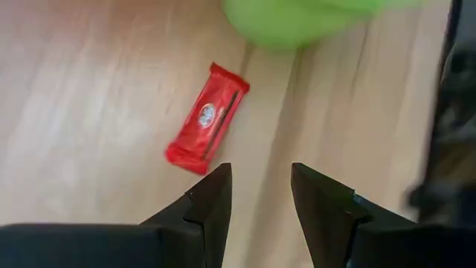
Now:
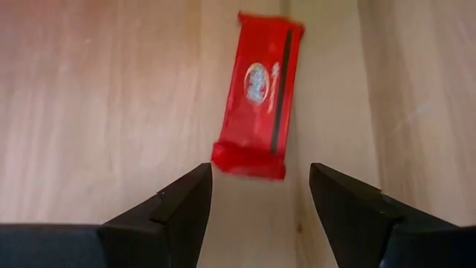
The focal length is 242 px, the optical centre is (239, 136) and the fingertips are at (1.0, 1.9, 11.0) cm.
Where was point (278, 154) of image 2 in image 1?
[206, 160]
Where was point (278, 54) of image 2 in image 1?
[225, 102]
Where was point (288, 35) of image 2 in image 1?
[236, 93]
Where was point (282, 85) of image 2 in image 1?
[222, 121]
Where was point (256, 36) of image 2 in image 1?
[217, 84]
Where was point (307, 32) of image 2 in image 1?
[250, 92]
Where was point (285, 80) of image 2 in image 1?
[225, 119]
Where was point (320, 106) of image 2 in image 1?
[240, 141]
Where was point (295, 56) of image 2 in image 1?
[236, 106]
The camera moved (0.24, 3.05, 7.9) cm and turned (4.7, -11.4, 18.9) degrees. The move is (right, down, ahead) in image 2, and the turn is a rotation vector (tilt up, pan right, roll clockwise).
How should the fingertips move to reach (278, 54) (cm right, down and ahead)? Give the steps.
In image 1: (225, 102)
Lens distortion: small
Corrected for the turn = (225, 102) rotated by (-4.7, 11.4, -18.9) degrees = (265, 120)
Parallax in y = 120 − 54 = 66 px
Pixels from centre = 120 − 136 = -16 px
Depth = (focal length × move down − pixels from centre × move ahead) / parallax = (242 × 3.05 − (-16) × 7.9) / 66 = (738.1 − (-126.4)) / 66 = 864.5 / 66 = 13.1 cm
Right of the camera = (x − centre x) × depth / focal length = (278 − 239) × 13.1 / 242 = 2.1 cm
Down from the camera = (y − centre y) × depth / focal length = (54 − 136) × 13.1 / 242 = -4.4 cm
Offset = (right, down, depth) − fingertips = (2.1, -4.4, 13.1) − (1.0, 1.9, 11.0) = (1.1, -6.3, 2.1) cm
Between the fingers? no
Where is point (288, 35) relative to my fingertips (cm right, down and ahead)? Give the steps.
In image 1: (236, 93)
Lens distortion: small
Corrected for the turn = (236, 93) rotated by (-4.7, 11.4, -18.9) degrees = (273, 108)
Parallax in y = 108 − 35 = 73 px
Pixels from centre = 108 − 136 = -28 px
Depth = (focal length × move down − pixels from centre × move ahead) / parallax = (242 × 3.05 − (-28) × 7.9) / 73 = (738.1 − (-221.2)) / 73 = 959.3 / 73 = 13.1 cm
Right of the camera = (x − centre x) × depth / focal length = (288 − 239) × 13.1 / 242 = 2.7 cm
Down from the camera = (y − centre y) × depth / focal length = (35 − 136) × 13.1 / 242 = -5.5 cm
Offset = (right, down, depth) − fingertips = (2.7, -5.5, 13.1) − (1.0, 1.9, 11.0) = (1.7, -7.4, 2.1) cm
Between the fingers? no
